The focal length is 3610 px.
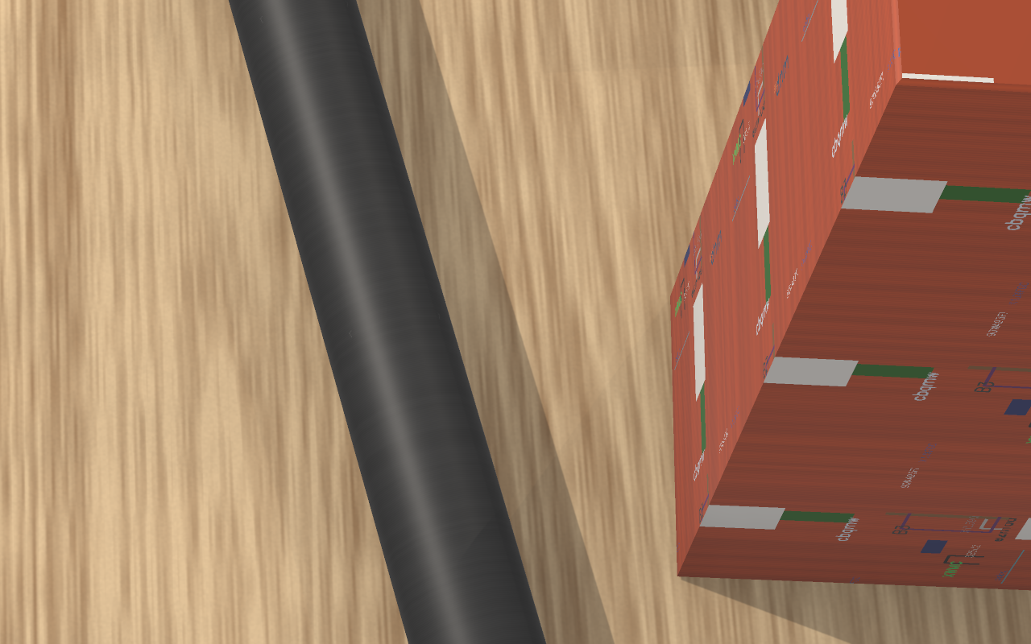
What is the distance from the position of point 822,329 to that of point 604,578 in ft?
0.381

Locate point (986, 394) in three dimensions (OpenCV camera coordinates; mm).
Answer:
(80, 12, 615)

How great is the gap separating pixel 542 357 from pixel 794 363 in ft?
0.375

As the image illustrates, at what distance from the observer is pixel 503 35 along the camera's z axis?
73.9 centimetres

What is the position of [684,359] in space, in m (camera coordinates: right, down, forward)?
(0.033, 0.007, 0.696)

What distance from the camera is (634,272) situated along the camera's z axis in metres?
0.720

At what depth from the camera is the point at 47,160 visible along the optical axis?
715 mm

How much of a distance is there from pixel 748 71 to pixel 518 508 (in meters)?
0.110

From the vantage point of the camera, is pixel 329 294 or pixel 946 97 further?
pixel 329 294

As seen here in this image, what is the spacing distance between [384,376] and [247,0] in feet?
0.284

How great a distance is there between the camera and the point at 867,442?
63.4 cm

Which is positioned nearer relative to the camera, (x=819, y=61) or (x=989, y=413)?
(x=819, y=61)

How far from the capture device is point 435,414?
674 millimetres

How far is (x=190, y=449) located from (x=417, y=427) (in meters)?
0.049

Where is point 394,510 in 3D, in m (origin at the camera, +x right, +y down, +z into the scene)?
(-0.023, 0.035, 0.670)

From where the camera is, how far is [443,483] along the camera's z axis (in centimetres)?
66.8

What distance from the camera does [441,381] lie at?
67.8cm

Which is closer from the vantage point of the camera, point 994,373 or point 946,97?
point 946,97

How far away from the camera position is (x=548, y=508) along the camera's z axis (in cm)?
69.6

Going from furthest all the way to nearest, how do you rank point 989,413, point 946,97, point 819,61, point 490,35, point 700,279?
1. point 490,35
2. point 700,279
3. point 989,413
4. point 819,61
5. point 946,97

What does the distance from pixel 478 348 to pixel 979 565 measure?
0.106 m

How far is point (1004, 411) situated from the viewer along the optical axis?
0.622 m

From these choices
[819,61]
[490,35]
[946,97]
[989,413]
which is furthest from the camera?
[490,35]
